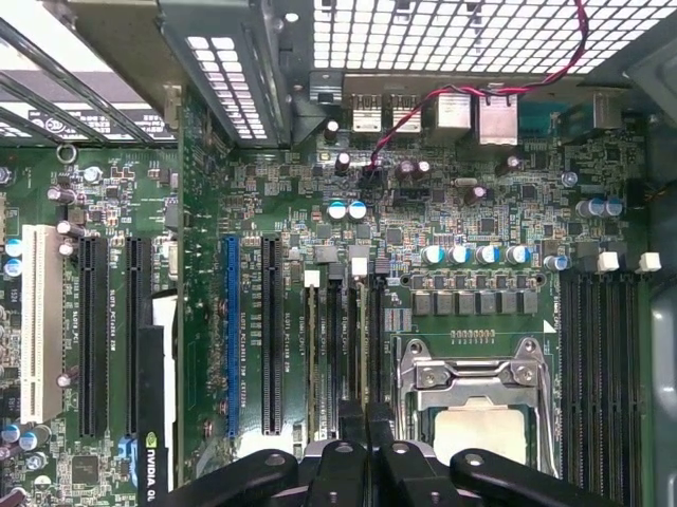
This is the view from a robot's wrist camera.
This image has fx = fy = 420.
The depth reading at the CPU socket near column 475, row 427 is 193 mm.
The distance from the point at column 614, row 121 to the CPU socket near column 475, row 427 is 151 mm.
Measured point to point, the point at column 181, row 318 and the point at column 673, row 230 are 220 mm apart.
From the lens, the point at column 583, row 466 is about 201 mm away.
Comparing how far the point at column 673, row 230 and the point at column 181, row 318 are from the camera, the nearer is the point at column 181, row 318.
